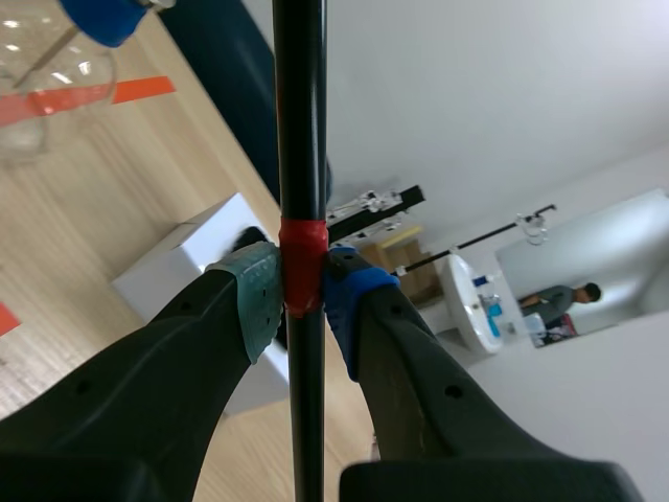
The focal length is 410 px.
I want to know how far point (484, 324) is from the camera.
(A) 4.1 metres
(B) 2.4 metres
B
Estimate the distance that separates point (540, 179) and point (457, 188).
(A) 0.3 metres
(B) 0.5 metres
B
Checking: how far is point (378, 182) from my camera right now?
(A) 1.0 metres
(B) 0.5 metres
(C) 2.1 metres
C
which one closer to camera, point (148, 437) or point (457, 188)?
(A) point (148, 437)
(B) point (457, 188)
A
